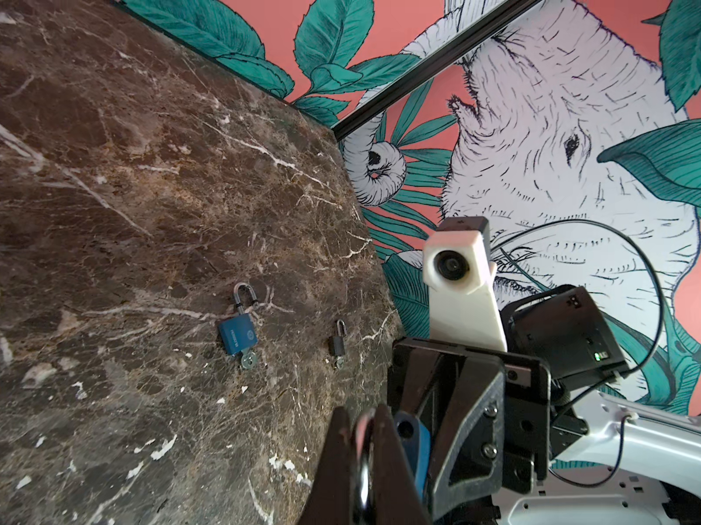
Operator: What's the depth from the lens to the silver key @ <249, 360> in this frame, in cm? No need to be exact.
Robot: Roughly 34cm.
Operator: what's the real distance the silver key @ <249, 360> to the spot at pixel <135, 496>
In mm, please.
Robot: I'd say 133mm.
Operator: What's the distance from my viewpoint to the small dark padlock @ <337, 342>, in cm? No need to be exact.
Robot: Estimated at 48cm.
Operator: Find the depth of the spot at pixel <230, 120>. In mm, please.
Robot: Around 464mm.
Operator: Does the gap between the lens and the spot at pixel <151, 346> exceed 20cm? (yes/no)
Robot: Yes.
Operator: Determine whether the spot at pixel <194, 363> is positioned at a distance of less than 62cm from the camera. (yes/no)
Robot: Yes.
